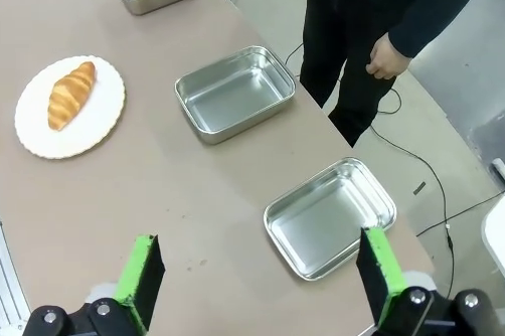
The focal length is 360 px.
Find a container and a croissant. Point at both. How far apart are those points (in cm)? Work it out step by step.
Container: at (315, 222), depth ≈ 55.1 cm
Croissant: at (71, 92), depth ≈ 60.2 cm
Offset in the image plane ≈ 47.1 cm
Depth offset = 60.2 - 55.1 = 5.1 cm
Straight-line distance = sqrt(offset in the image plane^2 + depth offset^2) = sqrt(47.1^2 + 5.1^2) = 47.4 cm
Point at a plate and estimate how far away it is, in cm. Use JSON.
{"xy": [96, 120], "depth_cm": 61.3}
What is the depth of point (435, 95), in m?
1.799
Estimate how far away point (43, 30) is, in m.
0.728
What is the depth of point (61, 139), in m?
0.592
